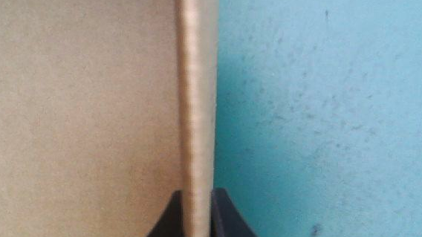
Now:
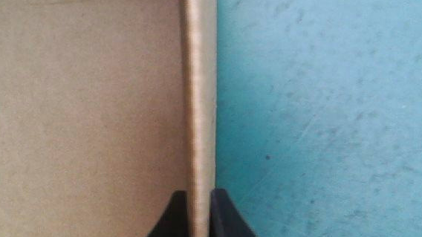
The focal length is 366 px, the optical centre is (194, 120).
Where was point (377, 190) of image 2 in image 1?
[258, 134]
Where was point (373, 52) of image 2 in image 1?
[252, 41]
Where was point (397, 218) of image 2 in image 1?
[273, 153]
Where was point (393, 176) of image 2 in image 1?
[269, 123]
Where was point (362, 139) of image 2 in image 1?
[247, 98]
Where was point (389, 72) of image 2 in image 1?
[263, 53]
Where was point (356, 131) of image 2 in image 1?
[244, 93]
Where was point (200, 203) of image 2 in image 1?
moved
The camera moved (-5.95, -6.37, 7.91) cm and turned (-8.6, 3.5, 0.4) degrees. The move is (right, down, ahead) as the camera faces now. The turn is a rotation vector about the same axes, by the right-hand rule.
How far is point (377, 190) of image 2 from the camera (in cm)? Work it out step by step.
In image 1: (258, 134)
Lens distortion: small
With the camera's turn undone = (258, 134) rotated by (8.6, -3.5, -0.4) degrees = (235, 79)
Parallax in x = 235 - 377 = -142 px
Pixels from centre = 235 - 194 = 41 px
Depth = (focal length * move right - pixels from centre * move ahead) / parallax = (366 * (-5.95) - 41 * 7.91) / (-142) = (-2177.7 - 324.31) / (-142) = -2502.01 / (-142) = 17.6 cm
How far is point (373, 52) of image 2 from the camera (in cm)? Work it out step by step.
In image 1: (252, 41)
Lens distortion: small
With the camera's turn undone = (252, 41) rotated by (8.6, -3.5, -0.4) degrees = (231, -18)
Parallax in x = 231 - 373 = -142 px
Pixels from centre = 231 - 194 = 37 px
Depth = (focal length * move right - pixels from centre * move ahead) / parallax = (366 * (-5.95) - 37 * 7.91) / (-142) = (-2177.7 - 292.67) / (-142) = -2470.37 / (-142) = 17.4 cm
